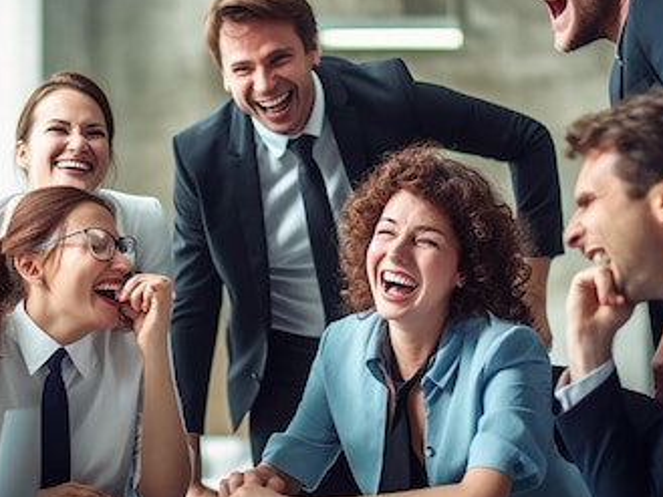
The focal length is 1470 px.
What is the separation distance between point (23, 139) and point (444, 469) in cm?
148

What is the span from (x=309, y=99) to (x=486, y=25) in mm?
6762

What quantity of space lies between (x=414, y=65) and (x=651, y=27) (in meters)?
7.71

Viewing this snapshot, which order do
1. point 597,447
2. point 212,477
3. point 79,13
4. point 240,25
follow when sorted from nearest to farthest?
point 597,447 < point 240,25 < point 212,477 < point 79,13

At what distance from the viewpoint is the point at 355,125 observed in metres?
3.54

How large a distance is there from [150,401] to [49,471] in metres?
0.23

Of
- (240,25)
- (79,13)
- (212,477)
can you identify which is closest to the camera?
(240,25)

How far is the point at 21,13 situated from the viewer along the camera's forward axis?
8.64 m

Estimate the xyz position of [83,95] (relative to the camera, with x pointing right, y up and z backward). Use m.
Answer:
(-0.59, 0.36, -3.45)

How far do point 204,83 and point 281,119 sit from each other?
694 centimetres

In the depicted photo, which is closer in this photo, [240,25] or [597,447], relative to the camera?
[597,447]

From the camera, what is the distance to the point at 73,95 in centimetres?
344

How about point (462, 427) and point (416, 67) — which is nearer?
point (462, 427)

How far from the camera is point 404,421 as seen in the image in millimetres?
2686

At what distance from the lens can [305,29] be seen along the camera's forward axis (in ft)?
11.2

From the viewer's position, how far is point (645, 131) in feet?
6.56

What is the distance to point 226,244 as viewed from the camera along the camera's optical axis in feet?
11.5

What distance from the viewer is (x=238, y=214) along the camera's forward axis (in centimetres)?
351

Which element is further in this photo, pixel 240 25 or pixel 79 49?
pixel 79 49

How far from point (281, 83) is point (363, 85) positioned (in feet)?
1.09

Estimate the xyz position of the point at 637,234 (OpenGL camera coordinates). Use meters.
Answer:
(0.41, 0.02, -2.01)

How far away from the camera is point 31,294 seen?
2789 mm

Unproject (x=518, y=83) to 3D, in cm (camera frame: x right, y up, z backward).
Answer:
(126, 111, -1004)
